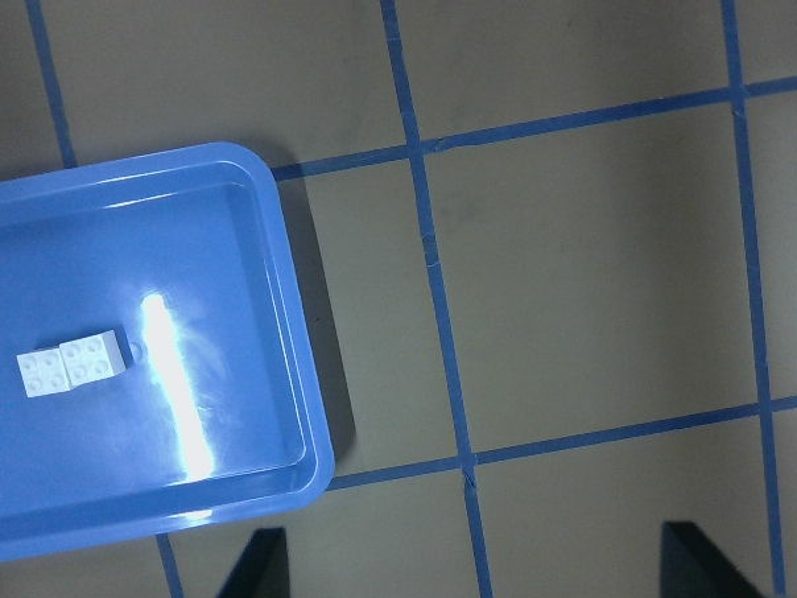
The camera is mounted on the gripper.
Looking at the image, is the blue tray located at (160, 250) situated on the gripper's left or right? left
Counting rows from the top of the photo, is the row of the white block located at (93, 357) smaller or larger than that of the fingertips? smaller
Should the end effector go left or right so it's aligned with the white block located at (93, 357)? left
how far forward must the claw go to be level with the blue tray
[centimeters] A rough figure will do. 30
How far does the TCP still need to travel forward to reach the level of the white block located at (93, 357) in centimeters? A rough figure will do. 28
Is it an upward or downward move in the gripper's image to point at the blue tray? up
